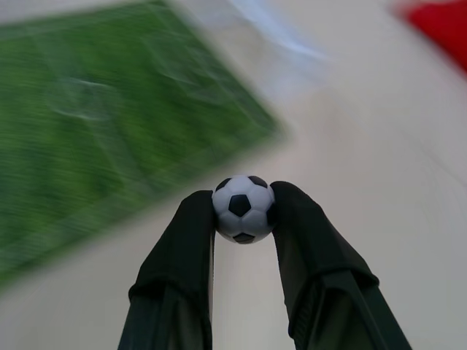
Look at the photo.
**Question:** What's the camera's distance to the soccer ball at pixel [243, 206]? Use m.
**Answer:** Its depth is about 0.084 meters.

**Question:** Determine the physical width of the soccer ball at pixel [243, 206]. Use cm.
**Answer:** Around 1.8 centimeters across.

